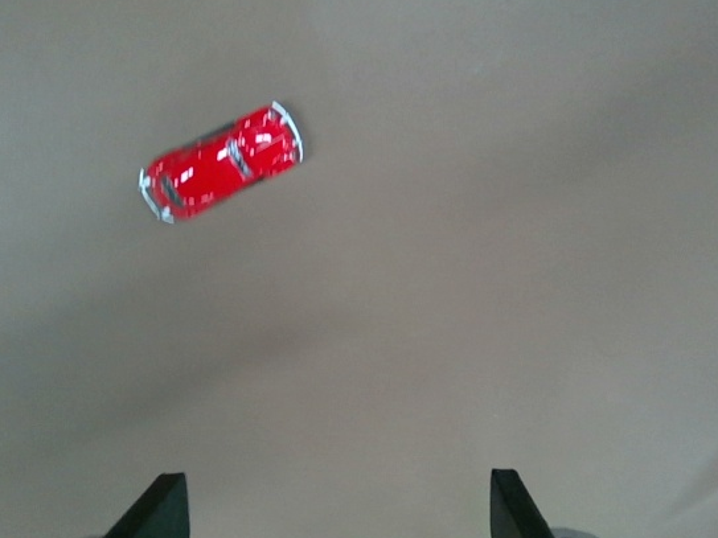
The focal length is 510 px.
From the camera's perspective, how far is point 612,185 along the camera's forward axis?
421 millimetres

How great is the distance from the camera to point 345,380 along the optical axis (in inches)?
17.95

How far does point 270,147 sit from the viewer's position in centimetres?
35.6

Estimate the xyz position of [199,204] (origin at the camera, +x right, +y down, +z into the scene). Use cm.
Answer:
(-11.1, -4.5, 36.3)

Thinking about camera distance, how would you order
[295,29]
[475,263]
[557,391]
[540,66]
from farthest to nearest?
1. [557,391]
2. [475,263]
3. [540,66]
4. [295,29]

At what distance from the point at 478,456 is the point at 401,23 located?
0.400 meters

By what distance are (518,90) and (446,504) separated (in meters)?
0.407

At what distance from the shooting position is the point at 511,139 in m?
0.397

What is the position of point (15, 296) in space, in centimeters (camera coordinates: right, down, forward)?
(-26.1, 2.1, 39.4)

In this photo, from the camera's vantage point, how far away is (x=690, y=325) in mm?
482

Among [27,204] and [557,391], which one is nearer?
[27,204]

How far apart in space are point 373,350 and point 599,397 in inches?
9.46

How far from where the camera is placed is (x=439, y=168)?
0.399m

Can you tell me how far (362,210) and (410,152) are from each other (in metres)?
0.057

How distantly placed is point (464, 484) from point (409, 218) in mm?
293

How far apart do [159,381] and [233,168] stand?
0.657 feet

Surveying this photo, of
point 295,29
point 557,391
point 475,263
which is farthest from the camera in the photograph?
point 557,391

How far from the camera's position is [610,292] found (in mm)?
457

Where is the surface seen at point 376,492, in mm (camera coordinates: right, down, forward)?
(17, 225, 506)

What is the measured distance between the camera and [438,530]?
0.538 meters

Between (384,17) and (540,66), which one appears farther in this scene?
(540,66)

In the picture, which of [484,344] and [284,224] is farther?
[484,344]

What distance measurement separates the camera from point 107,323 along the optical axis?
1.346ft
